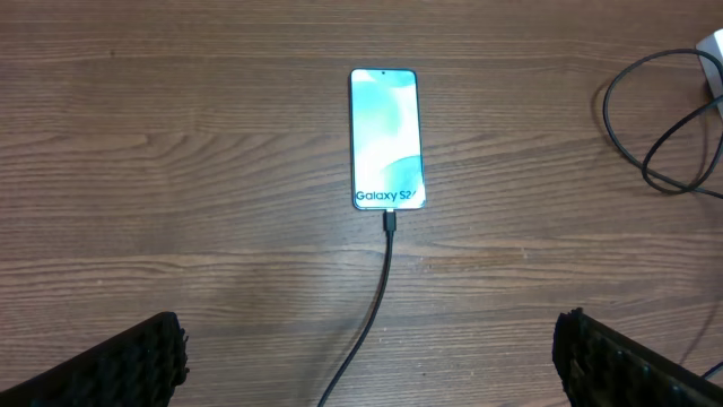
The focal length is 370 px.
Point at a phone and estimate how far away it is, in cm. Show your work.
Pixel: (388, 167)
Opposite edges: (385, 69), (389, 208)
Size in pixels = sqrt((389 - 385)^2 + (208 - 69)^2) = 139 px
Real size: about 15.7 cm
Distance = focal length * real size / size in pixels = 370 * 15.7 / 139 = 41.8 cm
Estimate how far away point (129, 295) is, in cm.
34.1
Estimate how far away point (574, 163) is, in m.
0.425
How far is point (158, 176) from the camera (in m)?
0.366
